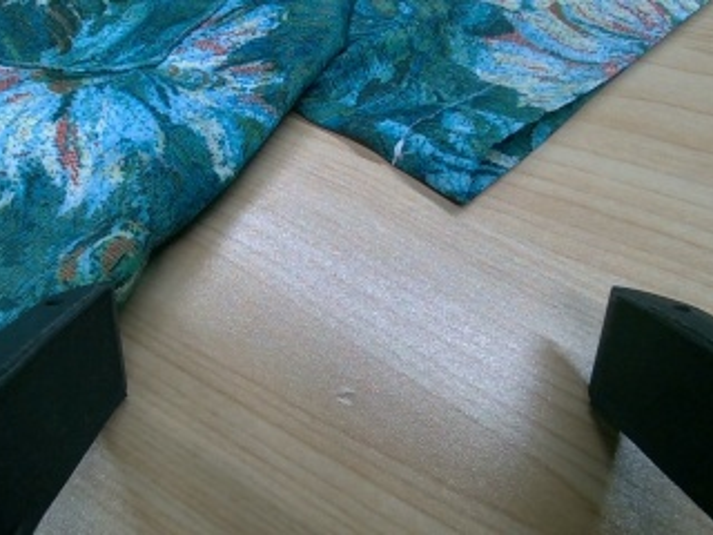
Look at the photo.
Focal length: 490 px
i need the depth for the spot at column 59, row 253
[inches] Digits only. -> 4
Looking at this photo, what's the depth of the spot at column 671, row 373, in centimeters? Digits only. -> 7
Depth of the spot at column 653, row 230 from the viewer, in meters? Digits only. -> 0.12
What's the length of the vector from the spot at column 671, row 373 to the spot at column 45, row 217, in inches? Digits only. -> 5
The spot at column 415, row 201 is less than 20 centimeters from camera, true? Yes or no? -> yes
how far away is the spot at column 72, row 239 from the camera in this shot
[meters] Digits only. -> 0.09
